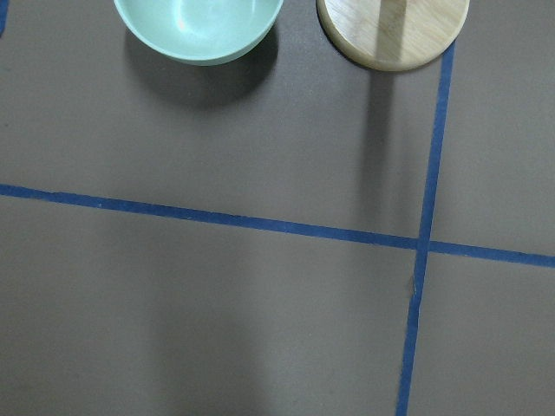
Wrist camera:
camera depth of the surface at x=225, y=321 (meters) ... 0.36
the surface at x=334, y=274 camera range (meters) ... 0.36
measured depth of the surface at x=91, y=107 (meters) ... 0.36
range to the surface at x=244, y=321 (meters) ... 0.36
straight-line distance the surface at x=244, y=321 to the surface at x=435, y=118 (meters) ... 0.25
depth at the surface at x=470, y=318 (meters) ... 0.36
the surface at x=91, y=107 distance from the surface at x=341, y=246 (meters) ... 0.25
